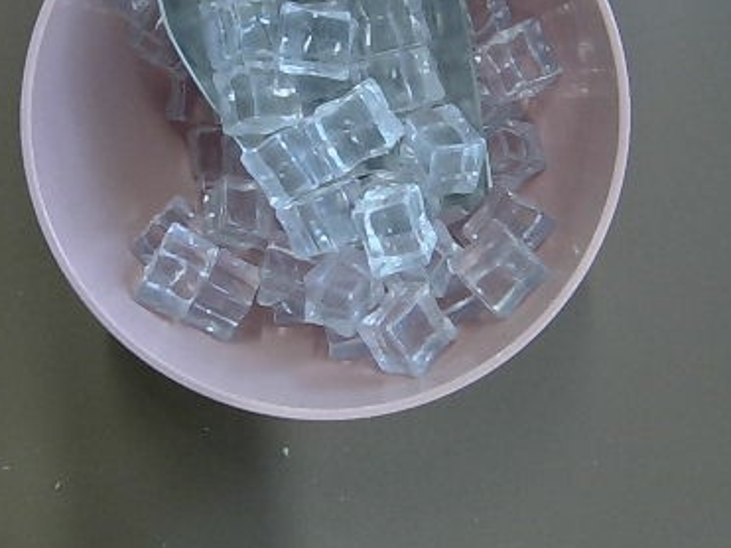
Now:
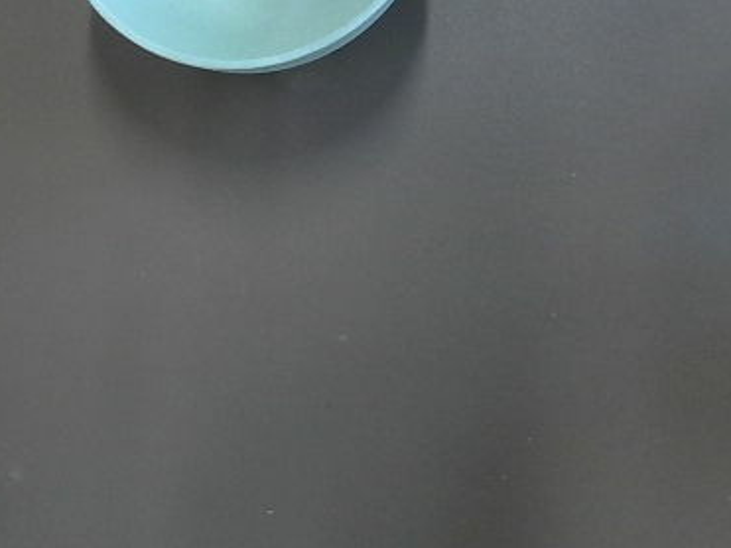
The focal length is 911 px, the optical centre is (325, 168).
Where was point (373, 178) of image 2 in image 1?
out of view
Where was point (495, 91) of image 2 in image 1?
out of view
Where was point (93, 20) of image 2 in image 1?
out of view
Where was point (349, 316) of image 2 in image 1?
out of view
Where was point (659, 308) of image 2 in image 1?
[16, 46]
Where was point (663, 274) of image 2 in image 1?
[19, 20]
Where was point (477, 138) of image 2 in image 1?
out of view
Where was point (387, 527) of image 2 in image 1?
out of view
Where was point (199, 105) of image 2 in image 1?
out of view
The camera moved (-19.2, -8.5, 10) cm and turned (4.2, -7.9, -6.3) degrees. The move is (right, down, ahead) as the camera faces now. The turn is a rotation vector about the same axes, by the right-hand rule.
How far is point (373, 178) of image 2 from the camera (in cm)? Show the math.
Same point in image 1: out of view, so can't triangulate
Depth ≈ 34.5 cm
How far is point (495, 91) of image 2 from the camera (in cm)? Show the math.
Same point in image 1: out of view, so can't triangulate
Depth ≈ 34.3 cm
